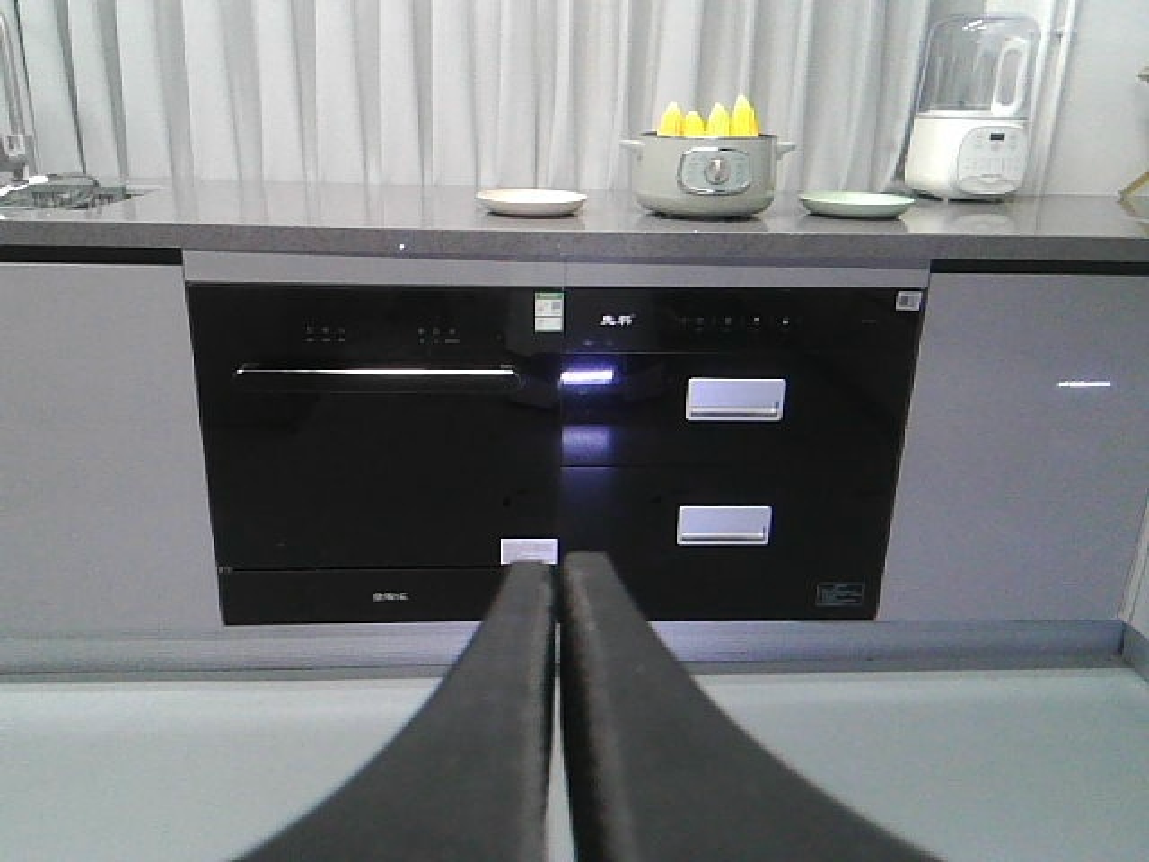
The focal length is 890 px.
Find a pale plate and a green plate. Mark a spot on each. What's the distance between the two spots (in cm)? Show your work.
Pale plate: at (528, 203), depth ≈ 146.3 cm
Green plate: at (857, 207), depth ≈ 151.3 cm
Difference in the image plane ≈ 55.4 cm
Depth difference = 151.3 - 146.3 = 5.0 cm
Total distance = √(difference in the image plane² + depth difference²) = √(55.4² + 5.0²) = 55.6 cm
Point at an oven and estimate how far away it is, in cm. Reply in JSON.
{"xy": [359, 449], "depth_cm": 145.6}
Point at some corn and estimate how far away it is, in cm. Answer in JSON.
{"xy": [715, 121], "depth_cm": 158.8}
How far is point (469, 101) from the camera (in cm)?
187.9
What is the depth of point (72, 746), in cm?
141.8
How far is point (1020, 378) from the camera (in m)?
1.527
